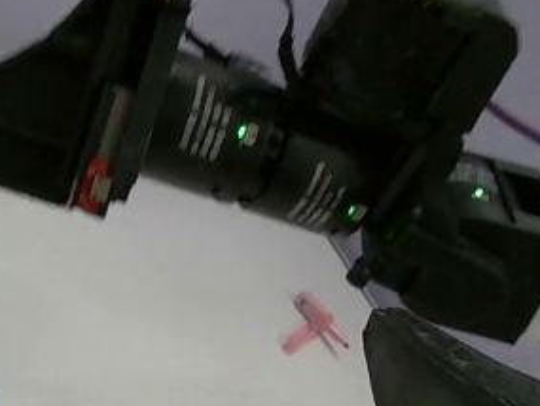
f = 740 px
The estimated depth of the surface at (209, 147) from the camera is 29.0 cm.
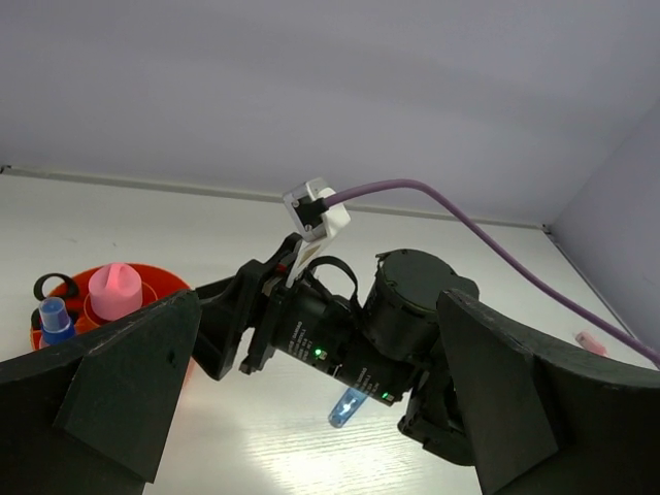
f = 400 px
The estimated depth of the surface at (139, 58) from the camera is 57.2 cm.
